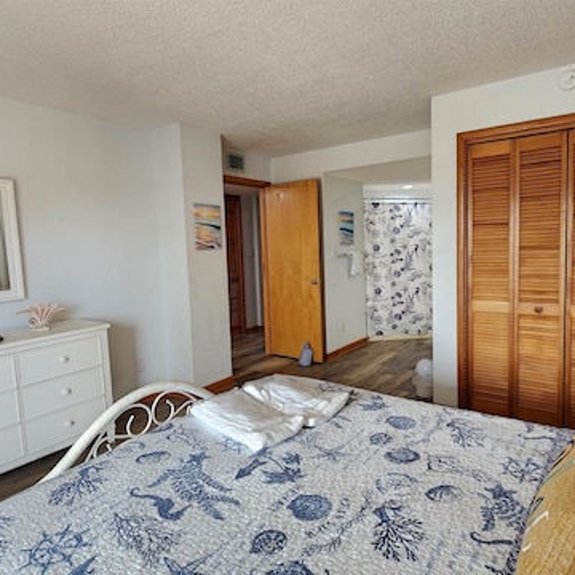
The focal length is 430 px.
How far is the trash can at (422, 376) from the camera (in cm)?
359.2
